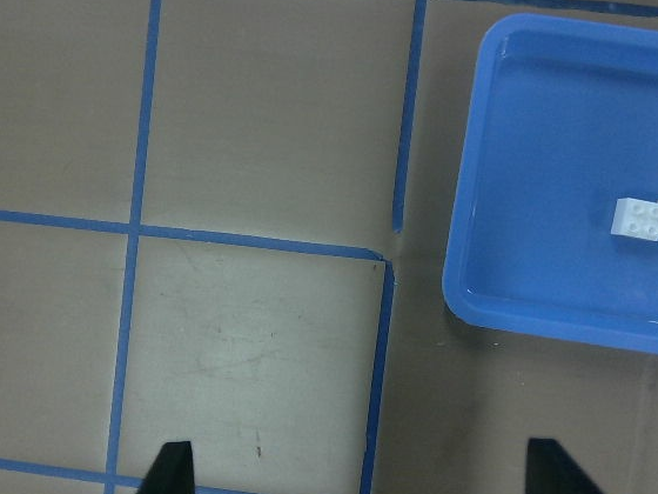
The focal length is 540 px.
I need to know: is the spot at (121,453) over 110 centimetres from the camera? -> no
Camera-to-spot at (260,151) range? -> Roughly 50.3 centimetres.
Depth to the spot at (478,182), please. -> Approximately 49.2 centimetres.
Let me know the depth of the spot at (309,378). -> Around 50.8 centimetres.
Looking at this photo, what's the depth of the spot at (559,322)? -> It's 46.5 centimetres away.
